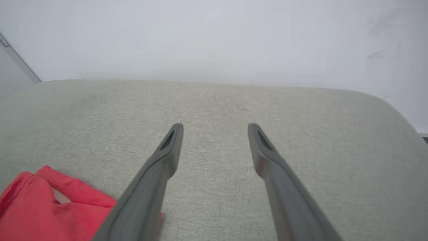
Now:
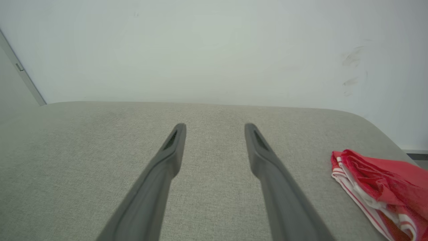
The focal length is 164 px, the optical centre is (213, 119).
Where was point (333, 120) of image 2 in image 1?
[350, 107]
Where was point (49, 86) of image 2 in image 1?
[38, 62]
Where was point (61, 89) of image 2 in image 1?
[50, 65]
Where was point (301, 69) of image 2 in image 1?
[317, 38]
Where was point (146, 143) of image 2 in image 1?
[123, 137]
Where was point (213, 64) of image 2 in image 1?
[209, 32]
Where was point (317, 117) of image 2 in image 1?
[330, 103]
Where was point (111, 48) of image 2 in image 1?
[92, 16]
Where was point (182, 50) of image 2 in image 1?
[172, 15]
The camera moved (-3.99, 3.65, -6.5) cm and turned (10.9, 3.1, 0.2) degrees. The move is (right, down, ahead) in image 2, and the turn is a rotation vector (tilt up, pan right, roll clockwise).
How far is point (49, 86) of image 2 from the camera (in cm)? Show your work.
Same point in image 1: (38, 62)
Lens distortion: too large to triangulate
Depth by eye ≈ 78.1 cm
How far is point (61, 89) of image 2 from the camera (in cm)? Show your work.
Same point in image 1: (50, 65)
Lens distortion: too large to triangulate
Depth by eye ≈ 78.0 cm
